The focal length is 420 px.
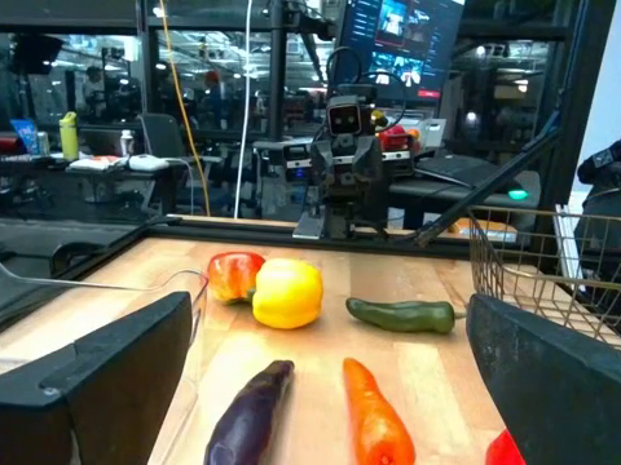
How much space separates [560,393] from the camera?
76mm

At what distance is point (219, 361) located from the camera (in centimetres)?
41.7

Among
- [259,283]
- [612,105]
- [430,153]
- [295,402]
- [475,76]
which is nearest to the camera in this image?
[295,402]

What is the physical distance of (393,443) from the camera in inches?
10.99

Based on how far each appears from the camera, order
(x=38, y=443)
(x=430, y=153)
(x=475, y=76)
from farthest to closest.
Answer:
1. (x=475, y=76)
2. (x=430, y=153)
3. (x=38, y=443)

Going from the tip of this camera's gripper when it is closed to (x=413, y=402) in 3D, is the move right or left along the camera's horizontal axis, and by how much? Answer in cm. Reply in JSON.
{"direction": "right", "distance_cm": 8.5}

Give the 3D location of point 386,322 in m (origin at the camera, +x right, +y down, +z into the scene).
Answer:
(0.087, 0.104, 0.485)

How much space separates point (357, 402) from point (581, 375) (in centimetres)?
28.0

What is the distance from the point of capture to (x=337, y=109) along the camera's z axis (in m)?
0.586

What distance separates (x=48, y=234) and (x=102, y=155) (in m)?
1.363

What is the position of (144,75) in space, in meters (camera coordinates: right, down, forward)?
(-1.304, -1.232, 3.235)

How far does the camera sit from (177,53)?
3368 mm

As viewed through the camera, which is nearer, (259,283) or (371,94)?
(259,283)

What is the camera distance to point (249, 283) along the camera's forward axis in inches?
19.98

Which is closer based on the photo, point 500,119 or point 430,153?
point 430,153

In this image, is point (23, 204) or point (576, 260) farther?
point (23, 204)

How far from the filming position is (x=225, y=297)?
516 mm

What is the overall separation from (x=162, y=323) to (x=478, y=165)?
1.305 meters

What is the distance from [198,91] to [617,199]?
10.438 feet

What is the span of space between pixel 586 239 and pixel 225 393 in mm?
636

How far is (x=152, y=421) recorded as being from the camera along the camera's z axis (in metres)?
0.083

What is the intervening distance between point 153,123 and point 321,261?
2.227 meters

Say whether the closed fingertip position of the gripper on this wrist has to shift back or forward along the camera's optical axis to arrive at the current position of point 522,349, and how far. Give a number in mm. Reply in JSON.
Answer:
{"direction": "back", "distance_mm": 24}

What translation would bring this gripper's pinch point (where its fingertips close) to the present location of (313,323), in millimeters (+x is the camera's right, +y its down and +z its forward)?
(-3, 89, 392)

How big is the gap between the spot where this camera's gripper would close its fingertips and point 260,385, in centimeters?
24.9

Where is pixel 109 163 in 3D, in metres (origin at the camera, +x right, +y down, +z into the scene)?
(-1.042, -0.358, 2.128)

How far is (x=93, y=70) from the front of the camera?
332.3cm
